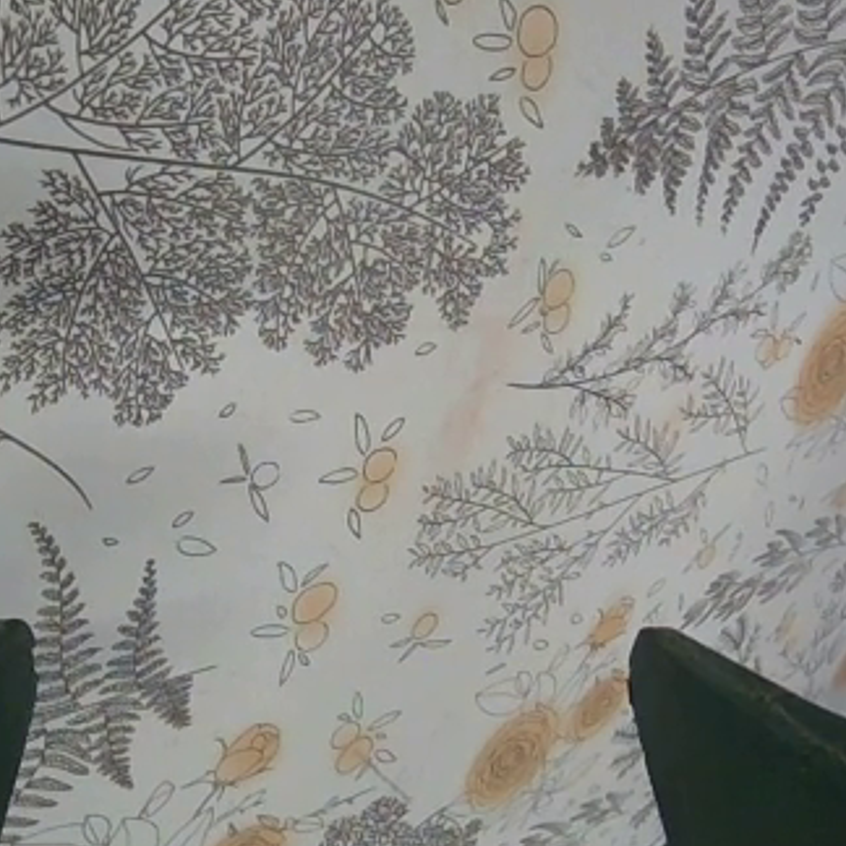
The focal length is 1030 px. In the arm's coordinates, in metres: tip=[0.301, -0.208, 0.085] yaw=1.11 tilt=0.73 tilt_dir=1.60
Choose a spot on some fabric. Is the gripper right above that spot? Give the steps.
Fabric: at (345, 304)
Going straight down, the gripper lands at: (117, 471)
Error right in the picture ≈ 0.052 m
Error up in the picture ≈ 0.023 m
Picture right, in the arm's axes = (cos(yaw), sin(yaw)) = (cos(1.11), sin(1.11)) = (0.445, 0.896)
Picture up, in the arm's axes = (-sin(yaw), cos(yaw)) = (-0.896, 0.445)
Move = error right * picture right + error up * picture up = 0.052 * (0.445, 0.896) + 0.023 * (-0.896, 0.445) = (0.003, 0.057) m
Goal = tip + move = (0.301, -0.208) + (0.003, 0.057) = (0.304, -0.151) m
Distance to move = sqrt(0.003^2 + 0.057^2) = 0.057 m
Lined up (within 0.02 m)? 0.057 >= 0.02, so no
